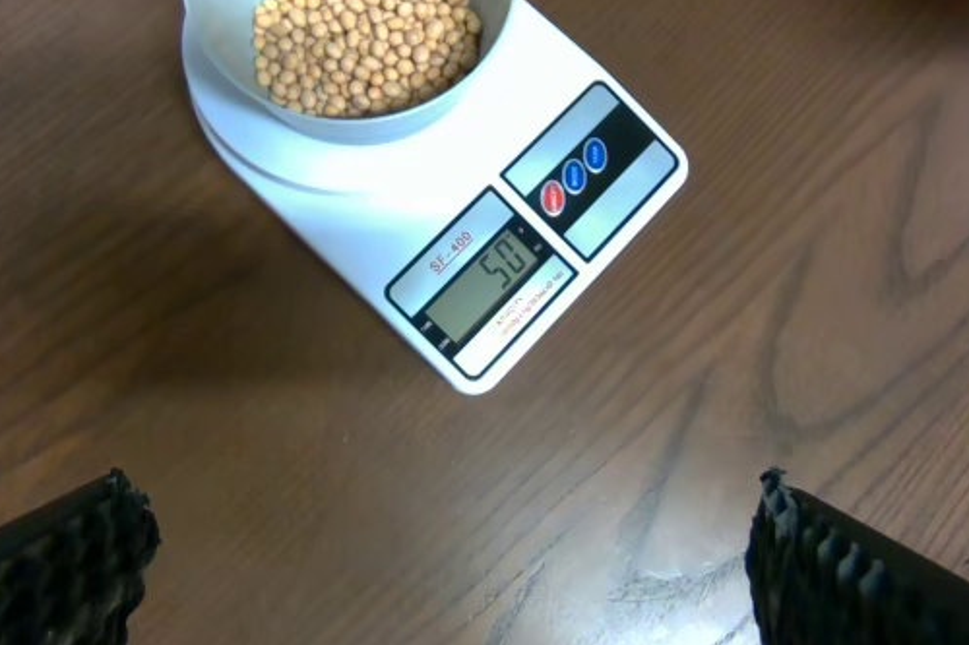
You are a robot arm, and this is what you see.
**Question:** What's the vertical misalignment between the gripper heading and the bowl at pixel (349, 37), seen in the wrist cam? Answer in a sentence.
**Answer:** In the wrist view, the vertical jog that puts the tool tip in line with the bowl at pixel (349, 37) is 5.5 cm up.

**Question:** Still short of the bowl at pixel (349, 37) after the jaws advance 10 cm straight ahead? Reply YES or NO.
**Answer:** YES.

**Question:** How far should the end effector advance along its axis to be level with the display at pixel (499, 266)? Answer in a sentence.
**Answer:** Counting only the direction the gripper points, the display at pixel (499, 266) is ahead of the jaw tips by 18.0 cm.

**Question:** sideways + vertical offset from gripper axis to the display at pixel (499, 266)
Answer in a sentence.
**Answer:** In the end effector's frame, pointing the fingers straight at the display at pixel (499, 266) calls for a shift of 1.8 cm right and 3.5 cm down.

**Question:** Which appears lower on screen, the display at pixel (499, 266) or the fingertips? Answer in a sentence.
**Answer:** The fingertips are lower in the image.

